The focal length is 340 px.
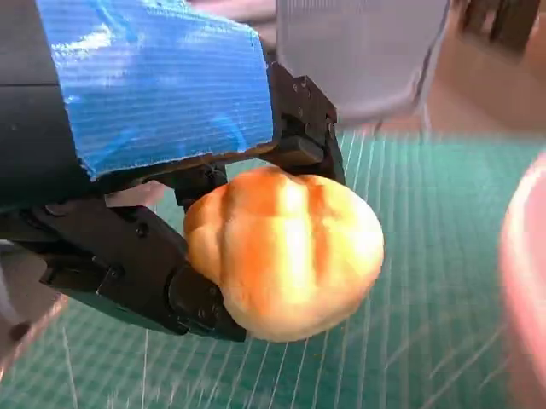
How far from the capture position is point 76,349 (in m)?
0.18

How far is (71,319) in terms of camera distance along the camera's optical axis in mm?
200

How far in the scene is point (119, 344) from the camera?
0.18 metres

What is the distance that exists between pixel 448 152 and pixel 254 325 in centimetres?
25.9

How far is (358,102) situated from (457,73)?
160.6 centimetres

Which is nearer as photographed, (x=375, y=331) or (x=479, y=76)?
(x=375, y=331)

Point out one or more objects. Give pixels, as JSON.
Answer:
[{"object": "round golden roll", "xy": [286, 250]}]

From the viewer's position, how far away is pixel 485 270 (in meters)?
0.19

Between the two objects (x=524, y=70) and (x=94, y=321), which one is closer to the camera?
(x=94, y=321)

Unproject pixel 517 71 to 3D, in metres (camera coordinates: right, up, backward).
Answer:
(1.497, 0.827, -2.020)

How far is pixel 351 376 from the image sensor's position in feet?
0.51

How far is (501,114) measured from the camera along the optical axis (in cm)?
164.3

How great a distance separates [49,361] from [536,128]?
191.9 centimetres

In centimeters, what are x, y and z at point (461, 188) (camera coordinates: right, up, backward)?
(14.4, 1.4, -25.2)

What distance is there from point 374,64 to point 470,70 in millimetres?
1669

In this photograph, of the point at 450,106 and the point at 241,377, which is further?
the point at 450,106

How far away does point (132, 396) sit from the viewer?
0.16 meters

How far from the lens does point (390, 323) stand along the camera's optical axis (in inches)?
6.82
